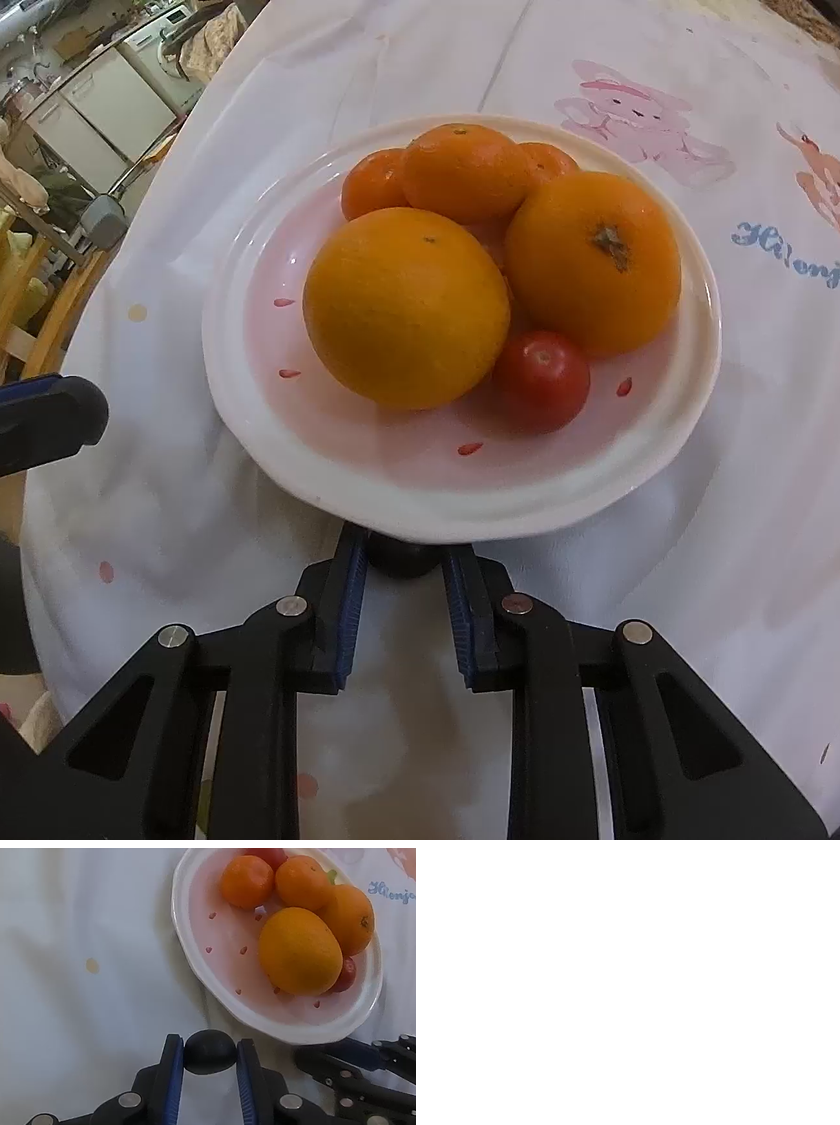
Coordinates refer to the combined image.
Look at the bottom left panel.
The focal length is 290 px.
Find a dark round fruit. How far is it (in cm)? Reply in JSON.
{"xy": [209, 1052], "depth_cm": 11.4}
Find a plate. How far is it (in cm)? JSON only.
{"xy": [181, 907], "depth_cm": 19.3}
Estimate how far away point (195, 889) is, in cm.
21.2
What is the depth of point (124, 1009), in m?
0.168
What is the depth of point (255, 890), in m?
0.207
